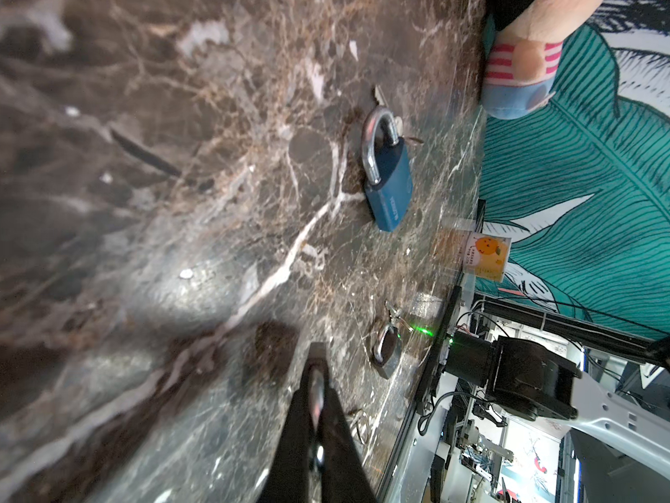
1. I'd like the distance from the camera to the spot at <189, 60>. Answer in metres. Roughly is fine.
0.07 metres from the camera.
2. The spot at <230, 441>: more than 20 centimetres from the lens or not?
no
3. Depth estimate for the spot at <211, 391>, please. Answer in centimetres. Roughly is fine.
The camera is 9 centimetres from the spot at <211, 391>.
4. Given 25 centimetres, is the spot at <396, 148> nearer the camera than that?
yes
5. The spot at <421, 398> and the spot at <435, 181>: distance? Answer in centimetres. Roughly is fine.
Roughly 27 centimetres in a straight line.
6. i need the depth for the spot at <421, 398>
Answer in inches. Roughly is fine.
Roughly 16 inches.
